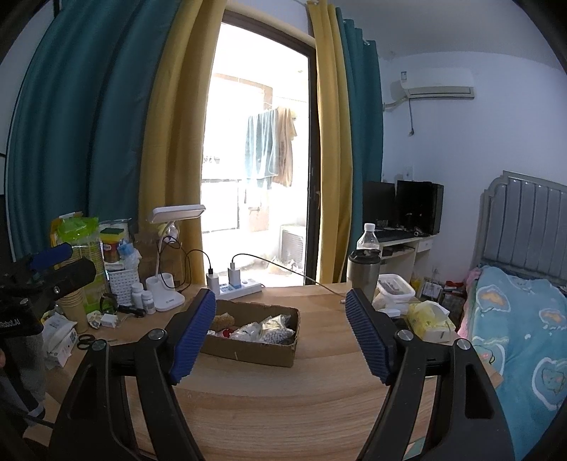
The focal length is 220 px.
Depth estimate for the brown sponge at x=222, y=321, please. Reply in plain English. Approximately 421 mm.
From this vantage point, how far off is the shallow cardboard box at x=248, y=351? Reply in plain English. The camera is 362 mm from the shallow cardboard box at x=248, y=351.
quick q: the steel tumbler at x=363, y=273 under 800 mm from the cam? yes
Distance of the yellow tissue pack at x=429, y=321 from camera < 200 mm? no
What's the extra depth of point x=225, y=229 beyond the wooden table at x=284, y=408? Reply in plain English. Roughly 1849 mm.
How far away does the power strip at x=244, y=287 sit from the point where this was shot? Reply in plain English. The depth is 663 mm.
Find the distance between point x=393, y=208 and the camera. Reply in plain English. Maybe 1802 mm.
